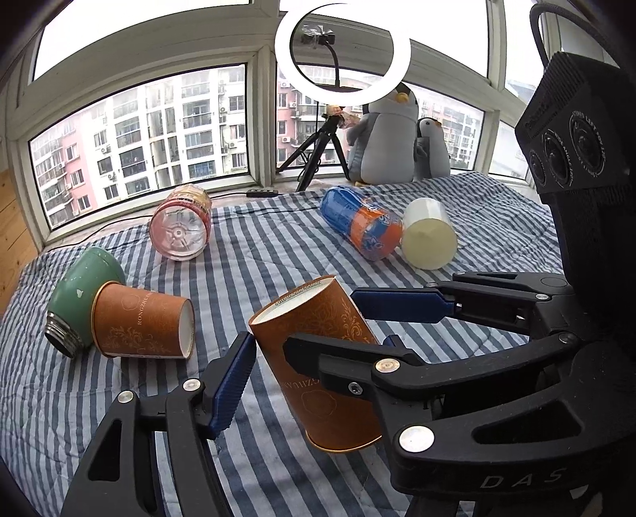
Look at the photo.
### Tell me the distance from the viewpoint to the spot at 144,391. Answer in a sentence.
From the lens, the spot at 144,391 is about 15.2 cm away.

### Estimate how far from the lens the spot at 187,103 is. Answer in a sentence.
In camera coordinates, the spot at 187,103 has a depth of 39.5 cm.

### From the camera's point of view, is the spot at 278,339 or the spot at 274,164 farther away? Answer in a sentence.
Between the spot at 274,164 and the spot at 278,339, the one lying at greater depth is the spot at 274,164.

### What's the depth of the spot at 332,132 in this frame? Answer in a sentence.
From the look of it, the spot at 332,132 is 45.7 cm from the camera.

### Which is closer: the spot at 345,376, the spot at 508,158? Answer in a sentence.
When the spot at 345,376 and the spot at 508,158 are compared by distance to the camera, the closer is the spot at 345,376.

